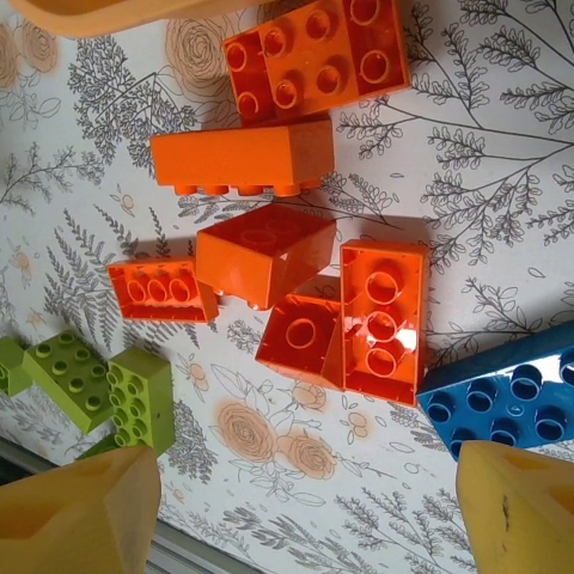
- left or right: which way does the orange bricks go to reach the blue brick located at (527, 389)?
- right
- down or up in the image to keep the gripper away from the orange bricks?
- down
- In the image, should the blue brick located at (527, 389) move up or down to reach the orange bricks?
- up
